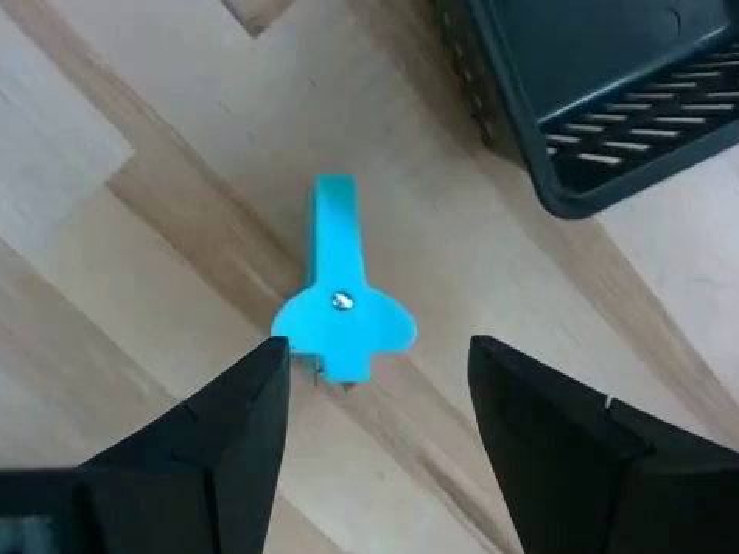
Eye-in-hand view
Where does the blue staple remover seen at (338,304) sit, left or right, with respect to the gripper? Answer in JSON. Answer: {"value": "left"}
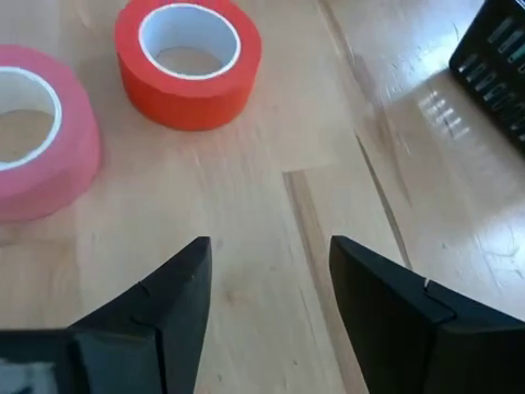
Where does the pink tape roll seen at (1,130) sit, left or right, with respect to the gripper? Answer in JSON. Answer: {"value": "left"}
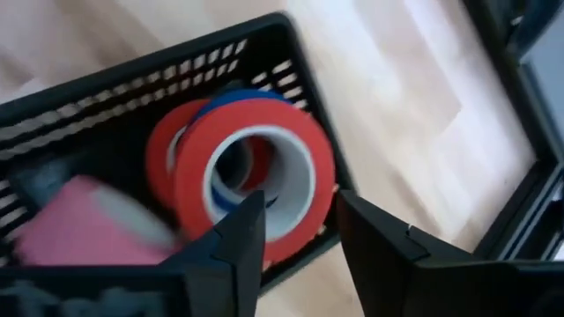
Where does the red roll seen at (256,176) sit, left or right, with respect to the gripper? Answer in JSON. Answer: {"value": "left"}
